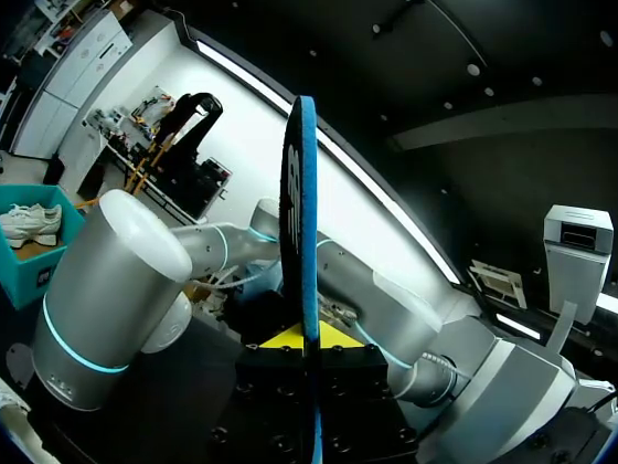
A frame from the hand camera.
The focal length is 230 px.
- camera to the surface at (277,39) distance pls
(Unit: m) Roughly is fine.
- 2.37 m
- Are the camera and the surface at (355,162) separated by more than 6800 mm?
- no
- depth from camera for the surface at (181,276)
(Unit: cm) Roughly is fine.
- 14 cm
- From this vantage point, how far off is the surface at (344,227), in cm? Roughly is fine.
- 340 cm
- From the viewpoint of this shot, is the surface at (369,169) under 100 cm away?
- no
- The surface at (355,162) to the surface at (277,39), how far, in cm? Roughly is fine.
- 211 cm
